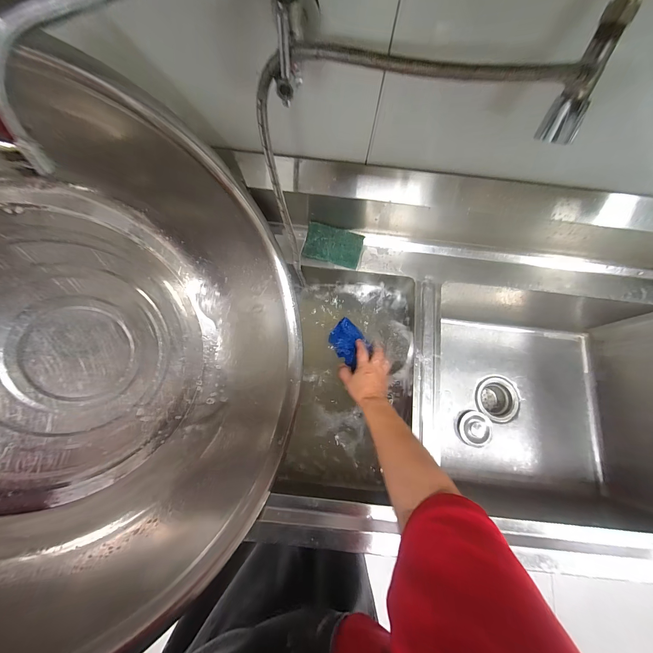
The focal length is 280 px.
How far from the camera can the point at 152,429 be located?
18.89 inches

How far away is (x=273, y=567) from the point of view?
48.2cm

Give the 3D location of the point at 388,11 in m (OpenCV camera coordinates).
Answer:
(0.063, -0.319, 0.285)

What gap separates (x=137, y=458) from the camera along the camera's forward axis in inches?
17.84

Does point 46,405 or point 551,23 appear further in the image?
point 46,405

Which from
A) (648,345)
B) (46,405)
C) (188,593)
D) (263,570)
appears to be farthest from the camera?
(648,345)

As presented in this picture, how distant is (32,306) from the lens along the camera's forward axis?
0.363 metres

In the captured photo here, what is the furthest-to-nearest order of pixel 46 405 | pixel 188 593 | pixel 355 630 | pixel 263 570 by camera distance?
1. pixel 263 570
2. pixel 46 405
3. pixel 188 593
4. pixel 355 630

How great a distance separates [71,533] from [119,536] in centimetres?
5.8

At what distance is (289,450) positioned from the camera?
0.583m

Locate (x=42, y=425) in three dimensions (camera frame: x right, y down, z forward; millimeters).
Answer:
(-366, 128, 363)

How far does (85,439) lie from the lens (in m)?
0.399

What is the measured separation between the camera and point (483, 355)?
77.6 centimetres

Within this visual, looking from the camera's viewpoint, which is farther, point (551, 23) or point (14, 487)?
point (14, 487)

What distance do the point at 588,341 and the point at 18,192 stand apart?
3.915 feet

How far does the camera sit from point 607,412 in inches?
27.56

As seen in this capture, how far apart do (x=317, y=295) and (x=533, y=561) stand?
60.4cm

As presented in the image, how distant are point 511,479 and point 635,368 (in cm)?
38.7

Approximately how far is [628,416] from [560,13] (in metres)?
0.797

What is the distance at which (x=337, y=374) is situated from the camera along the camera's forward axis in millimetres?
602

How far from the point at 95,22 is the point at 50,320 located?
343 mm

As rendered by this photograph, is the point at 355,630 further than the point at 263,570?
No

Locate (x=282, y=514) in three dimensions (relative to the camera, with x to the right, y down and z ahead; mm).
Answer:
(-71, 304, 456)
